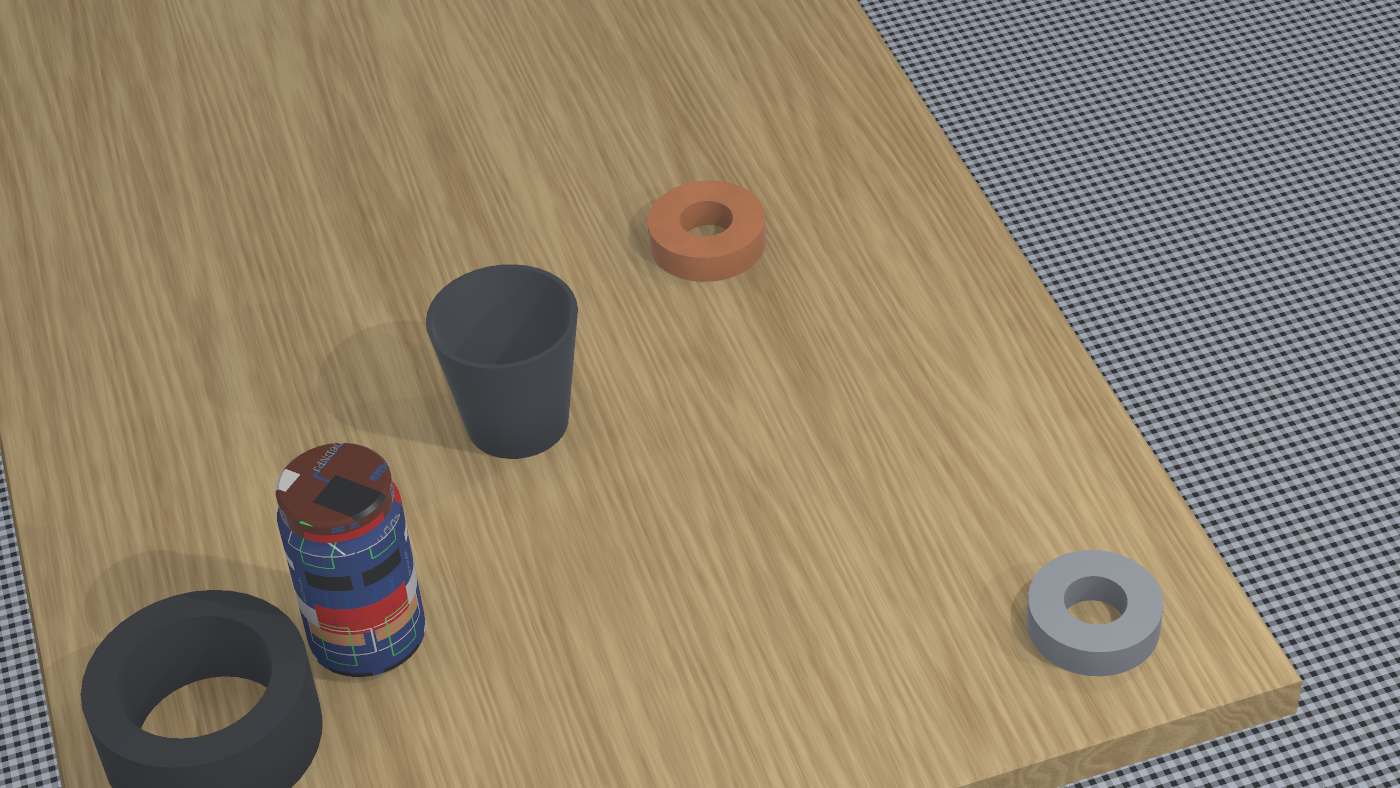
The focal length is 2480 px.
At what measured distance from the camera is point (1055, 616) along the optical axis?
124.7cm

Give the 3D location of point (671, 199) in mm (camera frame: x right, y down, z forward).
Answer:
(-17, -117, 1491)

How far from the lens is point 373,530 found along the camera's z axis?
1199 mm

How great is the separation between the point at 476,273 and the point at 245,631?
0.801 ft

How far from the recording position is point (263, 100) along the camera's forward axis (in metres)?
1.61

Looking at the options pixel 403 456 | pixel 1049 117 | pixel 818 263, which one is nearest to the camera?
pixel 403 456

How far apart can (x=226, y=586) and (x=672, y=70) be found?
490 millimetres

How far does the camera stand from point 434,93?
5.277 ft

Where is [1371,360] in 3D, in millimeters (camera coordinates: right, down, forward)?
(715, -36, 2643)

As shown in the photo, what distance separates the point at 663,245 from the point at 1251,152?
62.70 inches

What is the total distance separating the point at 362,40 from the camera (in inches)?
65.09

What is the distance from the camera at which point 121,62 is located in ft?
5.41

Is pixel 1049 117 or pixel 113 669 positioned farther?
pixel 1049 117

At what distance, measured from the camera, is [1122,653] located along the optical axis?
1232mm

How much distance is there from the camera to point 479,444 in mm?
1372

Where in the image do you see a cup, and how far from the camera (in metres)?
(506, 333), 1.386 metres

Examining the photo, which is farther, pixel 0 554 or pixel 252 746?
pixel 0 554

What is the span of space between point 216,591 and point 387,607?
9.0 centimetres
